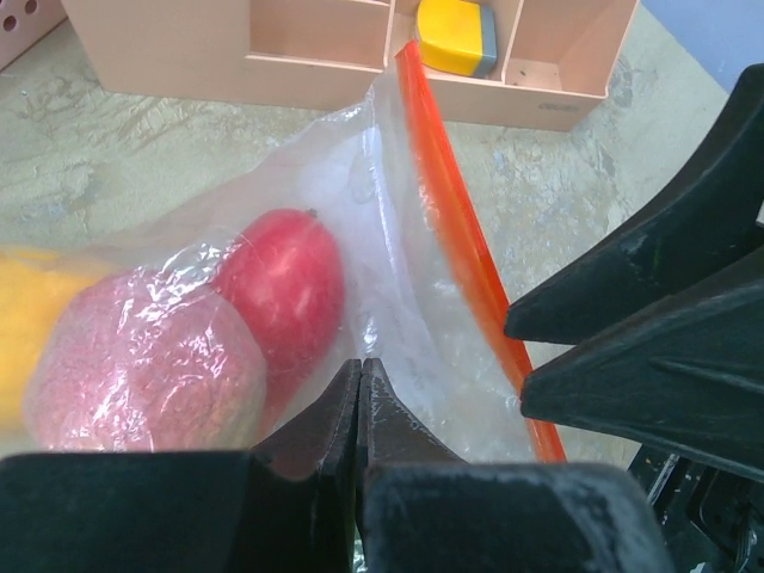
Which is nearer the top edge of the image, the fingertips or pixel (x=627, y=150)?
pixel (x=627, y=150)
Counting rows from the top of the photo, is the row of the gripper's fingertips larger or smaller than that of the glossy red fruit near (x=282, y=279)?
larger
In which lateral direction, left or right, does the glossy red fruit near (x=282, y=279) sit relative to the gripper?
left
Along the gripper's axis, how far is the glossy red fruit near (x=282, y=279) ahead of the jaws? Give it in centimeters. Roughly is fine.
5 cm
